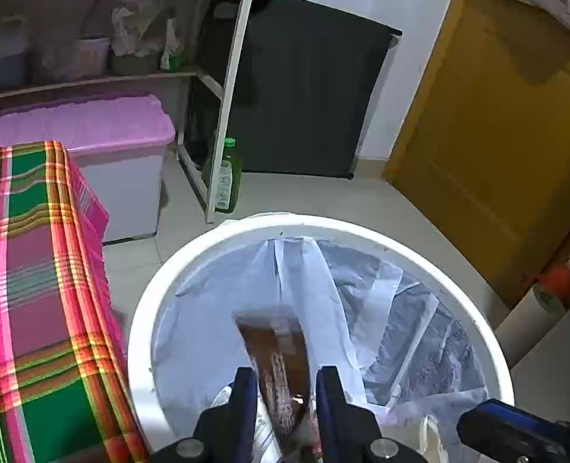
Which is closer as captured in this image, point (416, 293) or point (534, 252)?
point (416, 293)

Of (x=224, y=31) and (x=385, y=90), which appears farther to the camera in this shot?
(x=385, y=90)

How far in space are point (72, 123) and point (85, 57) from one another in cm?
23.8

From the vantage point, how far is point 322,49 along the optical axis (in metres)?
1.155

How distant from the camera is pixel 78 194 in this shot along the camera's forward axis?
305mm

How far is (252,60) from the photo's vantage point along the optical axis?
3.646 ft

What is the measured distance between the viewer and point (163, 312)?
0.647 feet

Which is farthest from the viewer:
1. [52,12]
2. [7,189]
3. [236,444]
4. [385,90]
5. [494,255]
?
[385,90]

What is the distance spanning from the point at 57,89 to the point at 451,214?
142.7cm

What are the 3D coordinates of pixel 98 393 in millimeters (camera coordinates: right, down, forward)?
(-90, 75, 146)

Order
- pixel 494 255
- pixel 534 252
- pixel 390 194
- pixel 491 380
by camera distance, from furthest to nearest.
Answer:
1. pixel 390 194
2. pixel 494 255
3. pixel 534 252
4. pixel 491 380

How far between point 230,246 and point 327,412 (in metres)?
0.178

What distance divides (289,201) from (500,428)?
118.3 centimetres

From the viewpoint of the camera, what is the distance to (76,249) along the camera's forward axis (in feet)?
0.723

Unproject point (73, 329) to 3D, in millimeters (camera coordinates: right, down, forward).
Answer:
(-115, 50, 169)

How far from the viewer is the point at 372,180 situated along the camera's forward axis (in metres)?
1.598

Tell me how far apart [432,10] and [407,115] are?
48.1cm

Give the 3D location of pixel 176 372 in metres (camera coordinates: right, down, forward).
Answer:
(-0.068, 0.086, 0.207)

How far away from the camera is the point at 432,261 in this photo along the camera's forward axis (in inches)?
47.89

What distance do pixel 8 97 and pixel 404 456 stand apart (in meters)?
1.191

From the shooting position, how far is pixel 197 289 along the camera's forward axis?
23.6 cm

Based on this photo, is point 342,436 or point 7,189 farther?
point 7,189

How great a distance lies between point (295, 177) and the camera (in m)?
1.430
